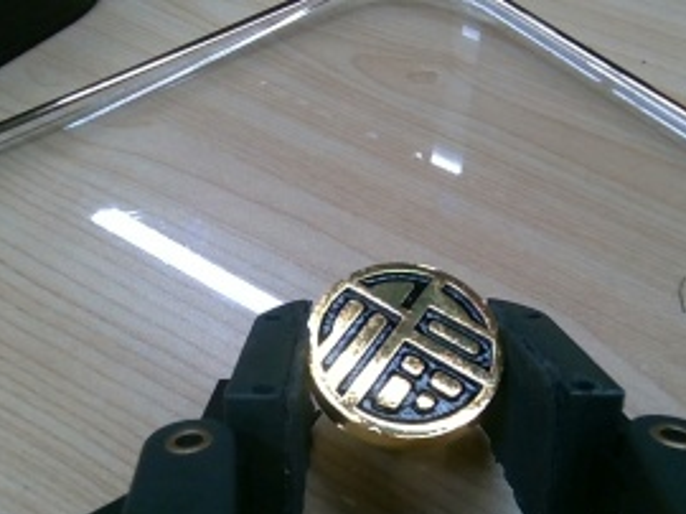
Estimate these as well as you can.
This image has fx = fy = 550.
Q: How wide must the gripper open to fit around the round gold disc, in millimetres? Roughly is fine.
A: 30
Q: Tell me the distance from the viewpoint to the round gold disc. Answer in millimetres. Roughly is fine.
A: 89
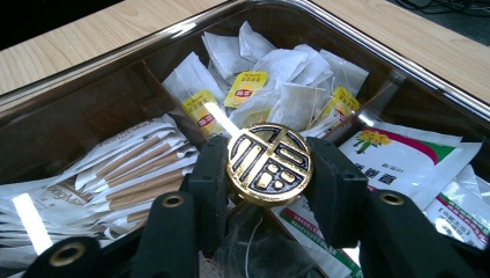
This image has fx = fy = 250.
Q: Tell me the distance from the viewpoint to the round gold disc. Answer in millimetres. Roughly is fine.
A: 92
